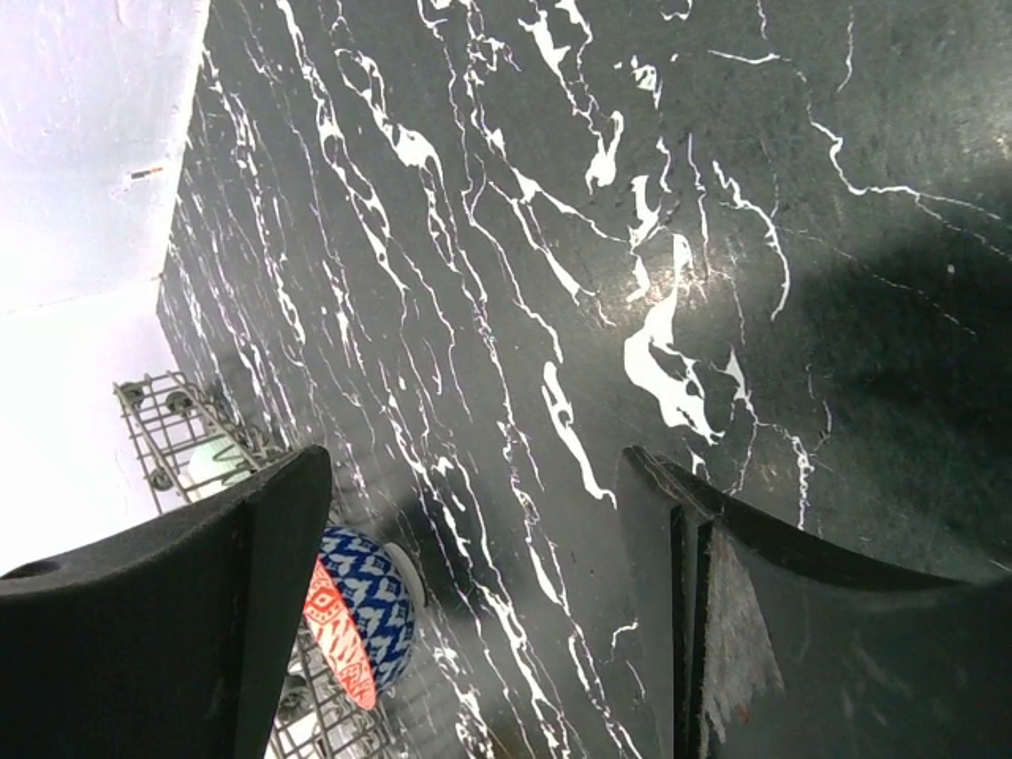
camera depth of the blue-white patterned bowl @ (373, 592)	353 millimetres
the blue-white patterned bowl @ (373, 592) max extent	90 millimetres
